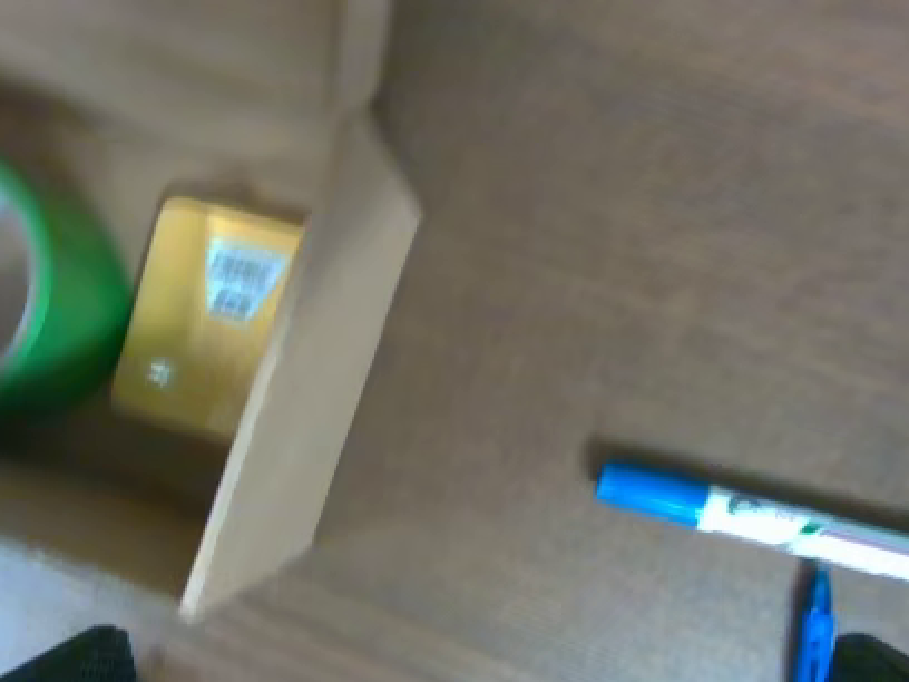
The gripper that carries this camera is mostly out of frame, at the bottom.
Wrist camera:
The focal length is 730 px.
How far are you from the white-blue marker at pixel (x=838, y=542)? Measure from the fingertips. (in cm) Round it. Distance is 20 cm.
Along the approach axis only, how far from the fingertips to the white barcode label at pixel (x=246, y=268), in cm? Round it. Estimated 19 cm.
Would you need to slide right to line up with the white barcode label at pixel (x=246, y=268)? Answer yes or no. no
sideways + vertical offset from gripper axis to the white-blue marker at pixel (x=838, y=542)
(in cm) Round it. Shift 12 cm right and 8 cm down.
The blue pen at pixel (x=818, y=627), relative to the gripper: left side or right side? Should be right.
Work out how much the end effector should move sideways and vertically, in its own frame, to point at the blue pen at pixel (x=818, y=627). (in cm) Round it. Move the gripper 12 cm right and 11 cm down.
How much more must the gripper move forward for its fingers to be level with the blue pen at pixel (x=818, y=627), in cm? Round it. About 13 cm, forward only.
